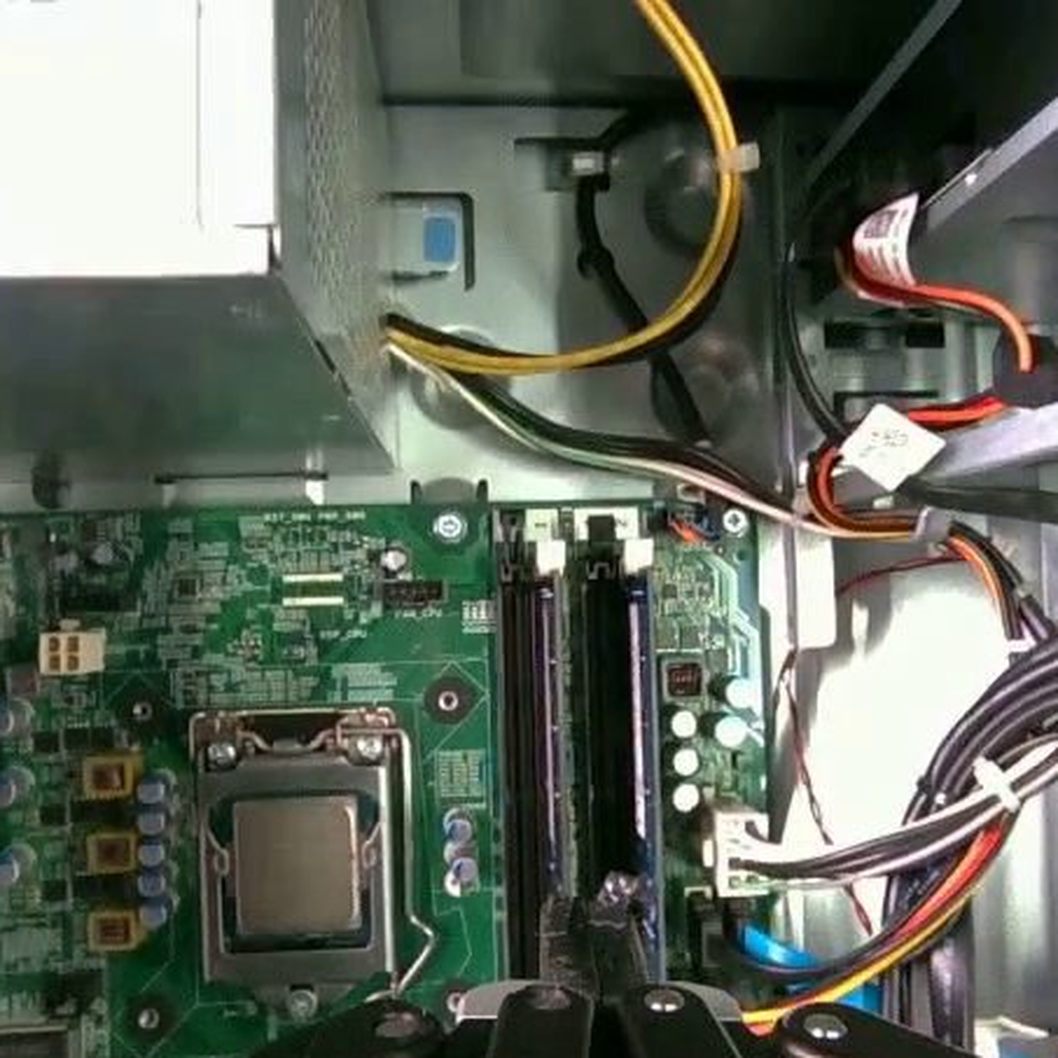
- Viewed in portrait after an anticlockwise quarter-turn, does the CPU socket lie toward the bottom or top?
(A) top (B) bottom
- (B) bottom
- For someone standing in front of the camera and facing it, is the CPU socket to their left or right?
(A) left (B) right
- (B) right
